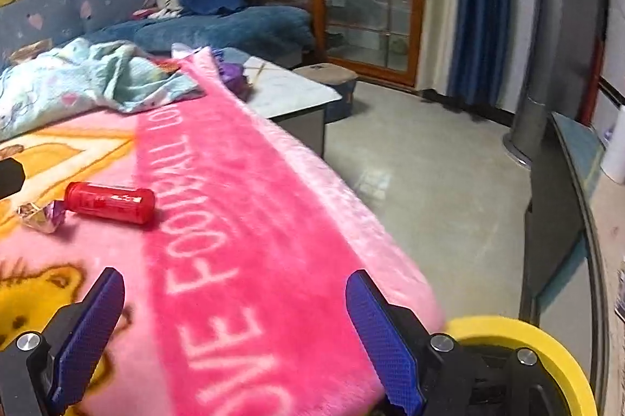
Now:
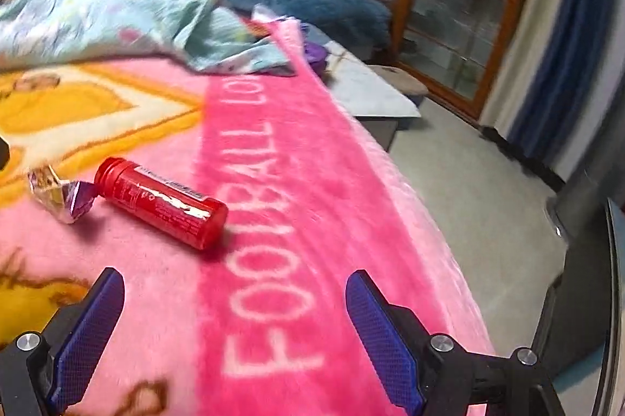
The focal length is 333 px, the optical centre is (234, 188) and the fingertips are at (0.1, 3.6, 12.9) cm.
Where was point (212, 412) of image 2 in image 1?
[163, 318]
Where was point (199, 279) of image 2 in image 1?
[143, 242]
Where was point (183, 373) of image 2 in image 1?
[140, 299]
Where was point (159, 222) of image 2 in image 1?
[110, 213]
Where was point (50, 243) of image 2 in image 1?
[41, 248]
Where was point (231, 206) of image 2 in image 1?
[160, 194]
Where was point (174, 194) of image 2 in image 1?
[117, 192]
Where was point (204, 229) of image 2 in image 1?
[140, 208]
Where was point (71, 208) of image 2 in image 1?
[51, 218]
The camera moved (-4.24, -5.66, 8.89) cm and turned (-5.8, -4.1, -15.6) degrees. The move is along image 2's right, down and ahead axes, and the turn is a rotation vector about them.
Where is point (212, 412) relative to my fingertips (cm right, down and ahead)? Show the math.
Match in image 1: (163, 318)
Lens distortion: too large to triangulate
Depth ≈ 13.6 cm
Right of the camera ≈ -1.1 cm
Down from the camera ≈ 11.0 cm
Offset = (right, down, depth) - fingertips = (-1.1, 11.0, 13.6) - (0.1, 3.6, 12.9) = (-1.2, 7.4, 0.7) cm
Between the fingers? no
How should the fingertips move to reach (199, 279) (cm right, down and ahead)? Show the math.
Match in image 1: (143, 242)
Lens distortion: small
Corrected for the turn = (143, 242) rotated by (5.8, 4.1, 15.6) degrees = (162, 185)
Disparity in y = 185 - 279 = -94 px
Pixels from centre = 185 - 188 = -3 px
Depth = (focal length × move down - pixels from centre × move ahead) / disparity = (333 × (-5.66) - (-3) × 8.89) / (-94) = (-1884.78 - (-26.67)) / (-94) = -1858.11 / (-94) = 19.8 cm
Right of the camera ≈ -2.2 cm
Down from the camera ≈ 5.6 cm
Offset = (right, down, depth) - fingertips = (-2.2, 5.6, 19.8) - (0.1, 3.6, 12.9) = (-2.3, 2.0, 6.9) cm
Between the fingers? no
